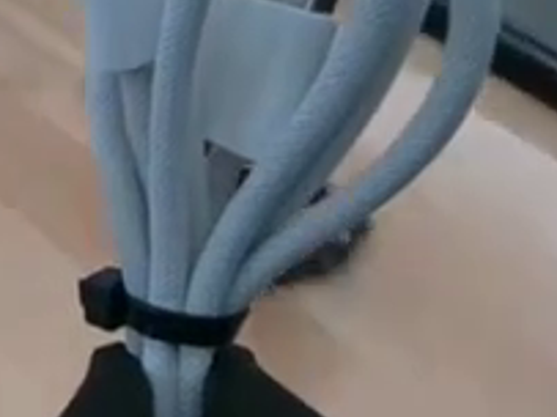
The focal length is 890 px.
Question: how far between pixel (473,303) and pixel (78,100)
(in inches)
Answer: approx 8in

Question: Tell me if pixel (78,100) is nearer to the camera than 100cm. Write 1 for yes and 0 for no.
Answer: 1

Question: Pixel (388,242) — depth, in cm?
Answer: I'd say 40cm.

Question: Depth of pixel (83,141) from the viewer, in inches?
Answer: It's roughly 15in from the lens.

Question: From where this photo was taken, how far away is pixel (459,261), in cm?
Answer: 41cm from the camera.

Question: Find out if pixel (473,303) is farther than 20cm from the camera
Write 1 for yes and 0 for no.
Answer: 1

